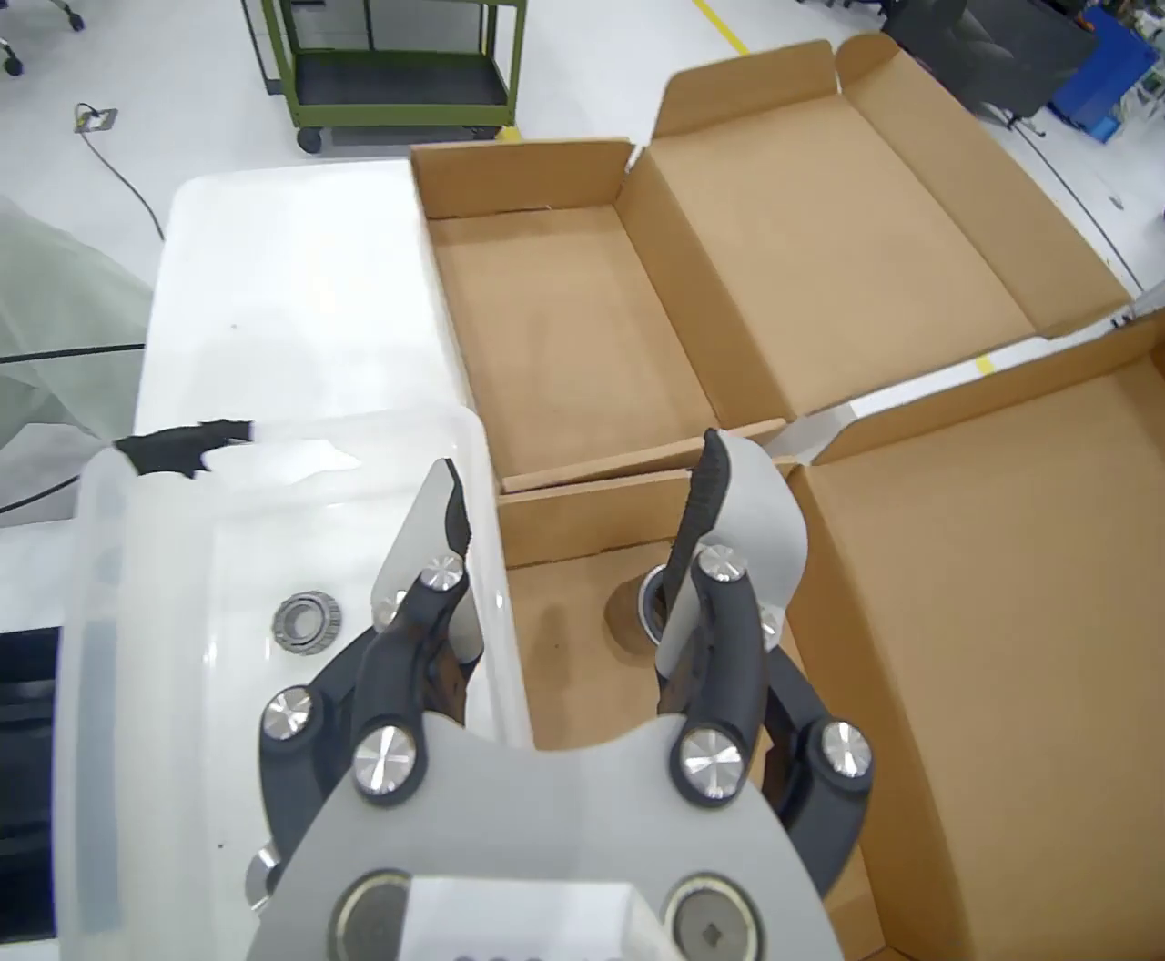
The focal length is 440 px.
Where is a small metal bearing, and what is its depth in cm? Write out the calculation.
Location: (305, 622)
Endpoints: (272, 622), (340, 622)
Size in pixels = 340 − 272 = 68 px
True size ≈ 3.9 cm
Distance from the camera = focal length × true size / size in pixels = 440 × 3.9 / 68 = 25.2 cm
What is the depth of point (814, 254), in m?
0.34
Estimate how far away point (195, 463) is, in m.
0.22
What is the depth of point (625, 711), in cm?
27.6
